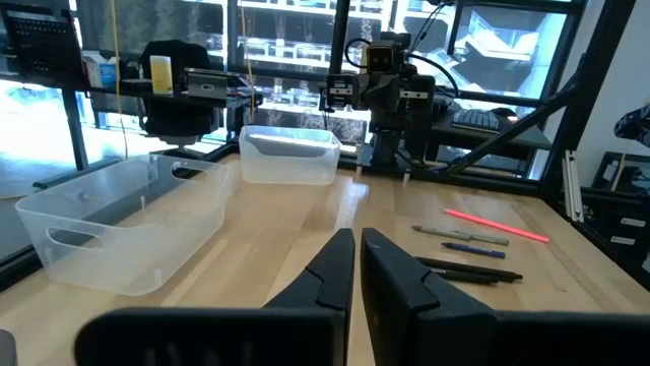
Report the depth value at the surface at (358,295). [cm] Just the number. 35.6
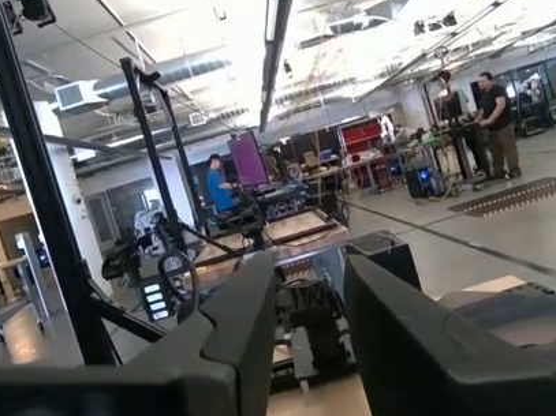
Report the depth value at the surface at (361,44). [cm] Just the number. 546.4
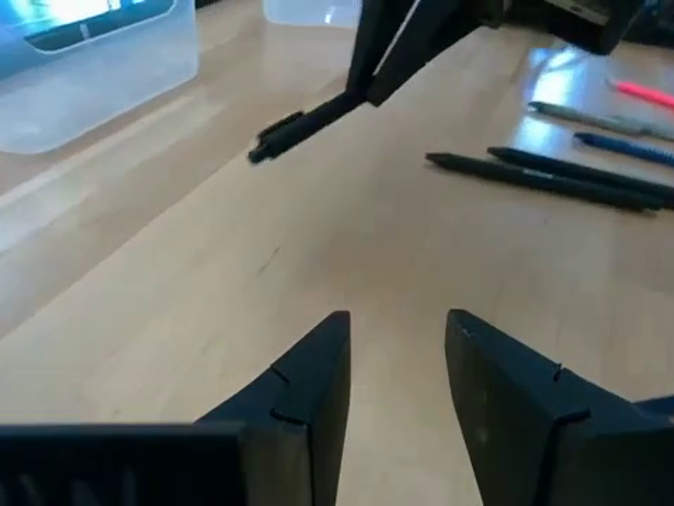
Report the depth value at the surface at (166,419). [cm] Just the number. 17.2
